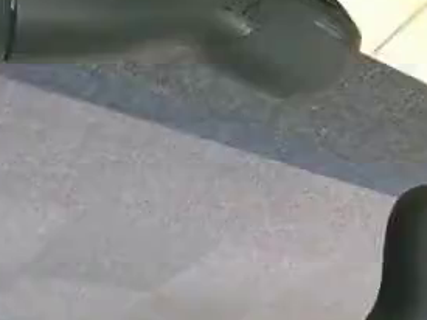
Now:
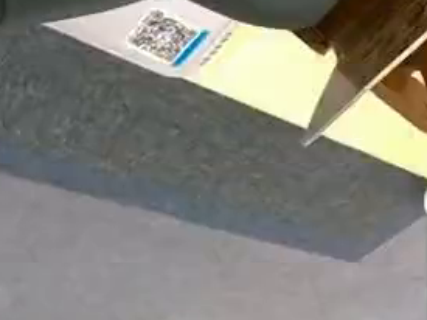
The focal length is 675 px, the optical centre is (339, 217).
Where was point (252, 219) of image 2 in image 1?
[306, 151]
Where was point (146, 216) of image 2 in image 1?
[201, 143]
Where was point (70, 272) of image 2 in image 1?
[125, 195]
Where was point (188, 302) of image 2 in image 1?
[239, 230]
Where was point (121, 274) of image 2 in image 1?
[175, 199]
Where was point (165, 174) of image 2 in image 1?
[221, 102]
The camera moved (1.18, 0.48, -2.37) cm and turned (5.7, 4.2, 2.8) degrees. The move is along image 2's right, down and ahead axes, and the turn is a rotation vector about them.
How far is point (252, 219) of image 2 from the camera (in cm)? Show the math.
Same point in image 1: (306, 151)
Lens distortion: small
With the camera's turn undone = (306, 151) rotated by (-5.7, -4.2, -2.8) degrees = (255, 221)
Parallax in x = 255 - 252 = 3 px, too small to triangulate
Estimated depth ~ 185.6 cm
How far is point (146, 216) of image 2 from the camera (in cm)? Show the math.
Same point in image 1: (201, 143)
Lens distortion: small
With the camera's turn undone = (201, 143) rotated by (-5.7, -4.2, -2.8) degrees = (148, 218)
Parallax in x = 148 - 146 = 2 px, too small to triangulate
Estimated depth ~ 173.2 cm
